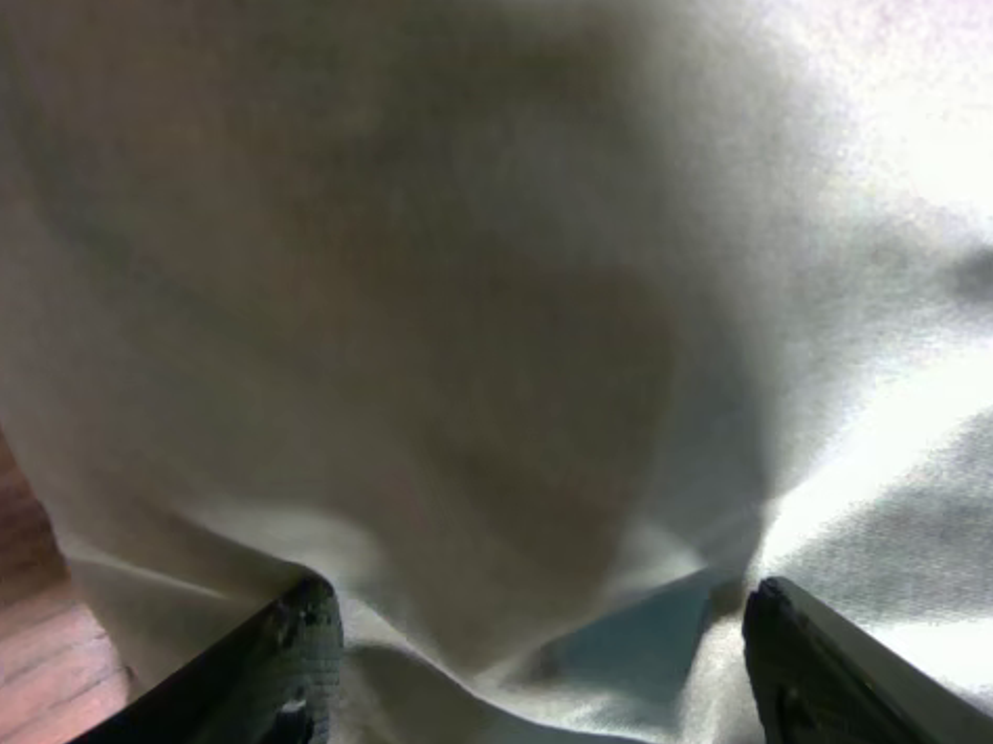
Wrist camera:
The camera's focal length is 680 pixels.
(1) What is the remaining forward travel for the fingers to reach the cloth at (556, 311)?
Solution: 8 millimetres.
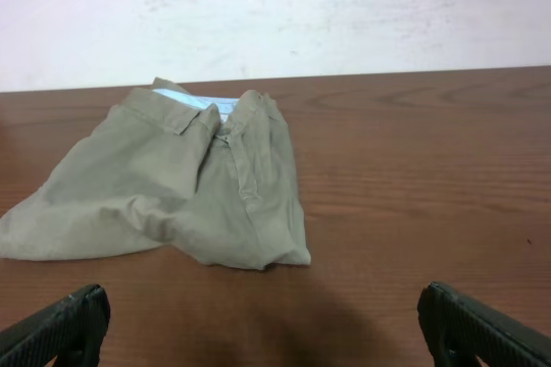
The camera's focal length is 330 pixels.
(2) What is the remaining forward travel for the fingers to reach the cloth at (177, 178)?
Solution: 226 millimetres.
